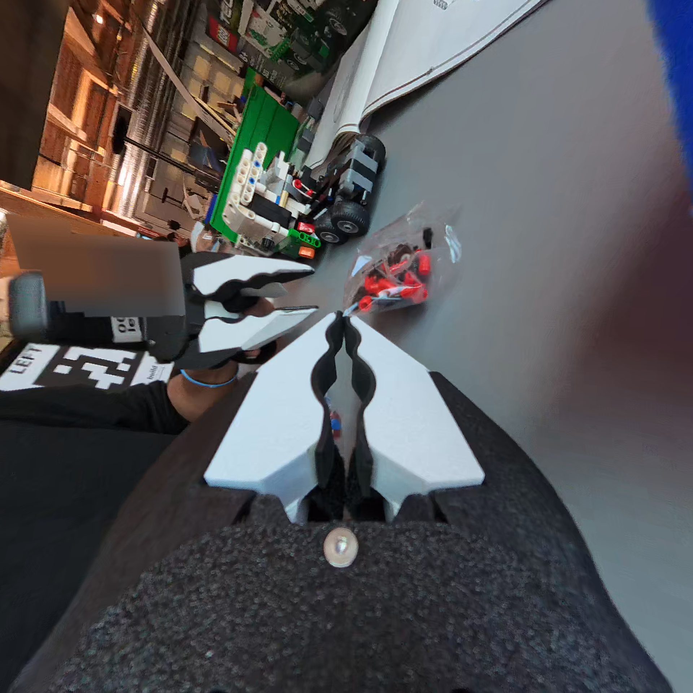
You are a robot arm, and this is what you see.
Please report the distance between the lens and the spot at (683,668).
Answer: I'd say 0.063 m.
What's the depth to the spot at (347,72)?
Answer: Roughly 0.380 m.
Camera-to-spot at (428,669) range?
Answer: The spot at (428,669) sits about 0.038 m away.
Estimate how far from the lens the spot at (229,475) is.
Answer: The spot at (229,475) sits about 0.065 m away.
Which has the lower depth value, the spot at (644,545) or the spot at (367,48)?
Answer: The spot at (644,545), it seems.
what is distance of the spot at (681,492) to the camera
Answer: 0.069 m or so.
